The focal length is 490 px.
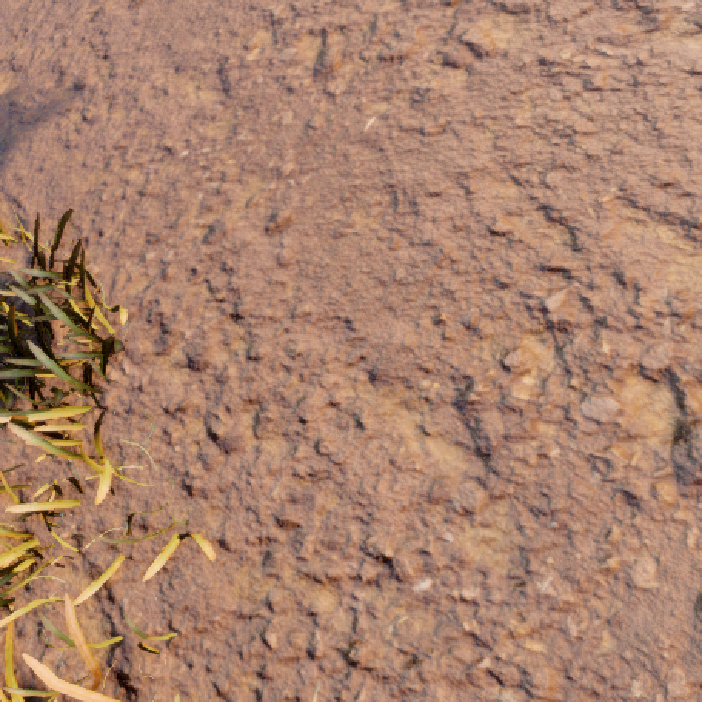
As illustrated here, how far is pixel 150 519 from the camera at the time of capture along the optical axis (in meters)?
3.67

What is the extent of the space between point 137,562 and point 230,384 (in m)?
1.56

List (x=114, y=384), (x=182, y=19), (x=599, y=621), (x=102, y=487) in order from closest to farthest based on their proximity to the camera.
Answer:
1. (x=599, y=621)
2. (x=102, y=487)
3. (x=114, y=384)
4. (x=182, y=19)

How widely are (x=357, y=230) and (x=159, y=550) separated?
3.11m

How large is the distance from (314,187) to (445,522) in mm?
3282

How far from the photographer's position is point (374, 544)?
10.5 feet

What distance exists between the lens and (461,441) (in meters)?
3.39

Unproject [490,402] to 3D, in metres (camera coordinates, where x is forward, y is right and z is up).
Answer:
(3.46, 0.95, -0.37)

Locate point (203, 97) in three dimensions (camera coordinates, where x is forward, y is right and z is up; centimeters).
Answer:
(593, -174, 293)

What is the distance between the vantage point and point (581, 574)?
2.87m

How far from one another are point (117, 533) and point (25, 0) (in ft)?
30.3

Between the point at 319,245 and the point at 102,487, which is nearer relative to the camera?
the point at 102,487

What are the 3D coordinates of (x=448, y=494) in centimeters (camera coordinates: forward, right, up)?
(324, 64, -97)

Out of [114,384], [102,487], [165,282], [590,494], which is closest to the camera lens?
[590,494]

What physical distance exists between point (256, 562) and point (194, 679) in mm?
840

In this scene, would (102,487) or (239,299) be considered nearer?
(102,487)

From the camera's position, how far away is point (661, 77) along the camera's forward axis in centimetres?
432

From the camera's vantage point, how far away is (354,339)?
396 cm

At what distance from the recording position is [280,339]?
4.14 meters

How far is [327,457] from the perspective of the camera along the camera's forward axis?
3558mm

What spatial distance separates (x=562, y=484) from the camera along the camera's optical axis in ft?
10.2

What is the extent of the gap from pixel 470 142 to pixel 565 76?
960mm

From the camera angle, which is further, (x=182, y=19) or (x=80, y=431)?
(x=182, y=19)
